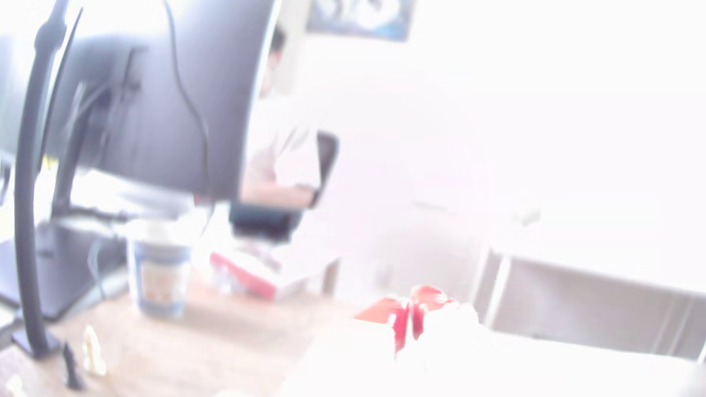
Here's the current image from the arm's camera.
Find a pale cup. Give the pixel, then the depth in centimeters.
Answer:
column 158, row 270, 39.9 cm
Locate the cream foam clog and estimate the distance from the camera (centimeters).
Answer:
cream foam clog not found
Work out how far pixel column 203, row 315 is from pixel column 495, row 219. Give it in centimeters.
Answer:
157.1 cm
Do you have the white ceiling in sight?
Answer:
no
